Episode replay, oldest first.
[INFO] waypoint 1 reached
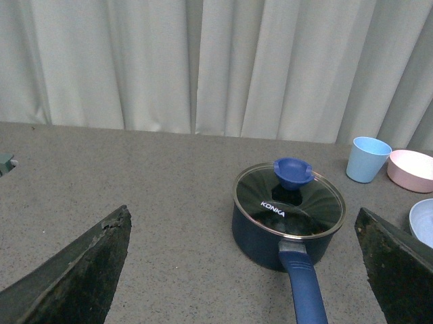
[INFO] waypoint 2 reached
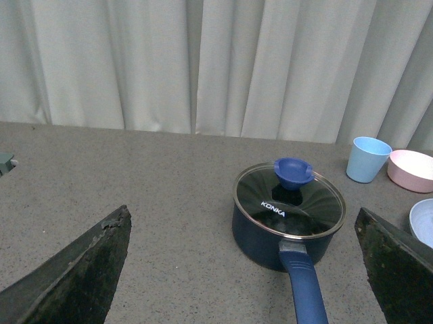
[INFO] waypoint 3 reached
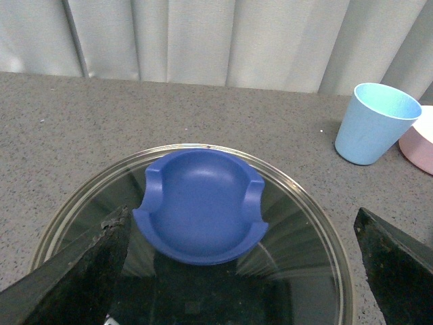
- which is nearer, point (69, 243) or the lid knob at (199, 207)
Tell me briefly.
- It's the lid knob at (199, 207).
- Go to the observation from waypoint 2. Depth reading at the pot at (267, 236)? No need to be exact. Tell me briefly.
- It's roughly 36 cm from the lens.
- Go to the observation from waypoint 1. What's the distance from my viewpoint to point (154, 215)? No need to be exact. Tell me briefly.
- Somewhere near 47 cm.
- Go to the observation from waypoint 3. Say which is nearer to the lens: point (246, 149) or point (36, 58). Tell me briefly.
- It's point (246, 149).
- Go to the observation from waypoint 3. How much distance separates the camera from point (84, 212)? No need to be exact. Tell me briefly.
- About 16 cm from the camera.
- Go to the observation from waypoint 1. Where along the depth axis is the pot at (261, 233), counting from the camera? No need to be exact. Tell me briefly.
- Looks like 36 cm.
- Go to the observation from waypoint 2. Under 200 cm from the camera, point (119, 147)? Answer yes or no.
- Yes.
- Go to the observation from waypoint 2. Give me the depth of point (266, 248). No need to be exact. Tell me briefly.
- It's about 37 cm away.
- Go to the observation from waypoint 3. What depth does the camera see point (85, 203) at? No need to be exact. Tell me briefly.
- Roughly 17 cm.
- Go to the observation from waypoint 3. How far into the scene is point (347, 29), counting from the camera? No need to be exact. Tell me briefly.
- 42 cm or so.
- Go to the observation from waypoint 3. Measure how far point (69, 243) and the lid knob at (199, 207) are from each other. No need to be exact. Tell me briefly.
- Estimated: 8 cm.
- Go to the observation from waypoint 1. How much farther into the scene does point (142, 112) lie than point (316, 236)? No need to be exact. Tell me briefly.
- 38 cm behind.
